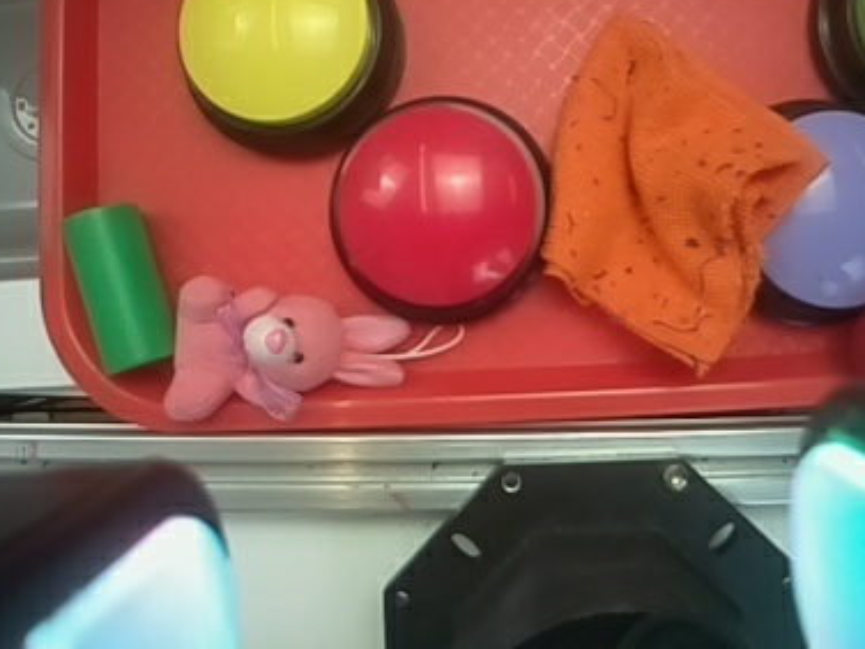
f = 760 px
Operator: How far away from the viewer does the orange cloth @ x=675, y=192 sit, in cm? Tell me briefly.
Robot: The camera sees the orange cloth @ x=675, y=192 at a depth of 27.0 cm.
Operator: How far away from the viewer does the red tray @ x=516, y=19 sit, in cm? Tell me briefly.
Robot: The camera sees the red tray @ x=516, y=19 at a depth of 31.2 cm.
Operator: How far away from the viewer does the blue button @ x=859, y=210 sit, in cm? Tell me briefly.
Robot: The camera sees the blue button @ x=859, y=210 at a depth of 27.1 cm.
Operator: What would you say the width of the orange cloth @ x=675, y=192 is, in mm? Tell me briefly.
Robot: From the image, the width of the orange cloth @ x=675, y=192 is estimated at 91 mm.
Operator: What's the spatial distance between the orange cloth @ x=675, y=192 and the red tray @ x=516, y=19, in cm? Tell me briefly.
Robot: The red tray @ x=516, y=19 lies at a distance from the orange cloth @ x=675, y=192 of about 10.2 cm.
